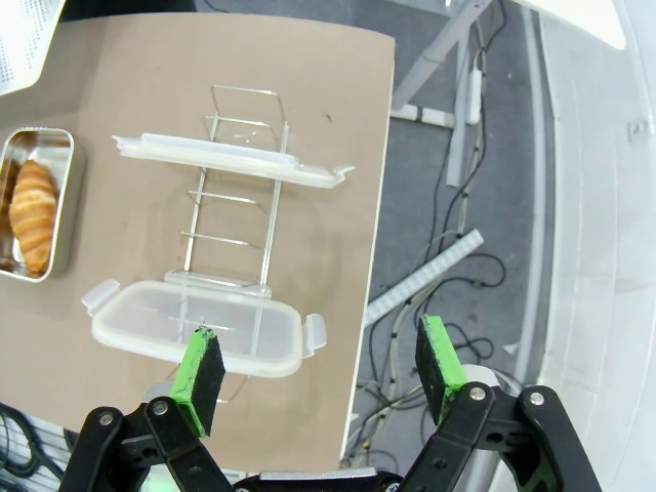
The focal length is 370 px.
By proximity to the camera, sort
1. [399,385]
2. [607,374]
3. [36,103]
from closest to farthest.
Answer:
[36,103] → [607,374] → [399,385]

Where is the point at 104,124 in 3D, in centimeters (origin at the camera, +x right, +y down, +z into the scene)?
(-31.1, -17.2, 42.1)

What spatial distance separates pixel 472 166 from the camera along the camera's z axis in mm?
1381

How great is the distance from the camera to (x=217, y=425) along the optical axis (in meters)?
0.403

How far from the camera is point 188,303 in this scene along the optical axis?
372 millimetres

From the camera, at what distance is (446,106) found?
138.3 cm

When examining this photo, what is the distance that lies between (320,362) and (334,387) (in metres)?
0.036

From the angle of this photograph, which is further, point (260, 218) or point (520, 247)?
point (520, 247)

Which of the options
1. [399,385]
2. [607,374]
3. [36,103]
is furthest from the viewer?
[399,385]

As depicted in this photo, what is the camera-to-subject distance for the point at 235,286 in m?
0.419

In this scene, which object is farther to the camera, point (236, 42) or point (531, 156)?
point (531, 156)

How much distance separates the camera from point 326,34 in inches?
17.71

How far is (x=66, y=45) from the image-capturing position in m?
0.425

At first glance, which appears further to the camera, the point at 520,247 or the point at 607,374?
the point at 520,247

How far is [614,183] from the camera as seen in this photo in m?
1.016

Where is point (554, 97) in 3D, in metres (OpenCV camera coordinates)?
(1.004, -0.692, 1.371)

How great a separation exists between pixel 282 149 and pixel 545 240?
4.368 feet

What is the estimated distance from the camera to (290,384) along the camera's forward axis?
413 millimetres

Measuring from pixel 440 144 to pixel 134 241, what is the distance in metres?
1.233

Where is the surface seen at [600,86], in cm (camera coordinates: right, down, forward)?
(102.1, -62.6, 105.1)

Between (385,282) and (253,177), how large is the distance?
37.18 inches

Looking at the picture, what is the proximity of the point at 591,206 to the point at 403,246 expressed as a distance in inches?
29.37

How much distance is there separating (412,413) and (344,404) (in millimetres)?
1027
